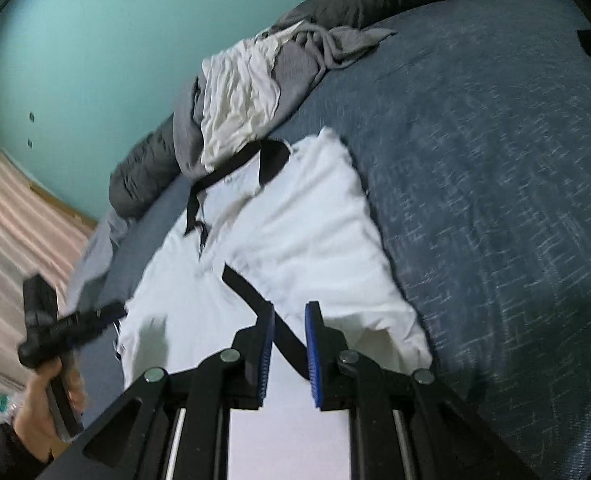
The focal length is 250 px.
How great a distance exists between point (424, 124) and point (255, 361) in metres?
0.229

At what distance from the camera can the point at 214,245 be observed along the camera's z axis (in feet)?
0.991

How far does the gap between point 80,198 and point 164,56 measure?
1335 mm

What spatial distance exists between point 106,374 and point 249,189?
0.552 metres

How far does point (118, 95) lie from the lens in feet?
2.846

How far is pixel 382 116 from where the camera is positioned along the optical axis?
0.780 ft

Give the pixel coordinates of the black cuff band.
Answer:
[246, 287]

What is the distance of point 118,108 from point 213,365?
4.726 feet

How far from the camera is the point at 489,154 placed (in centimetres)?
13.1

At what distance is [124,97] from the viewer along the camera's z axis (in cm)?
88.2

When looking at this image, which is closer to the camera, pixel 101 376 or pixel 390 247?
pixel 390 247

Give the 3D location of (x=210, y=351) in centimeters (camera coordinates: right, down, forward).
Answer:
(-8.0, 10.5, 20.8)

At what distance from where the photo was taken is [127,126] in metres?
1.016

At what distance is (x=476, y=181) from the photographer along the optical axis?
0.131 m

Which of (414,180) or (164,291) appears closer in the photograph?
(414,180)

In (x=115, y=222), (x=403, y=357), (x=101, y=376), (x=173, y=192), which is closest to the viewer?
(x=403, y=357)

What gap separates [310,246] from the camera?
0.194 meters

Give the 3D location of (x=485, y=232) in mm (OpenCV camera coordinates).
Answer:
(111, -5, 114)

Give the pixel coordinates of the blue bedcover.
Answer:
(491, 171)
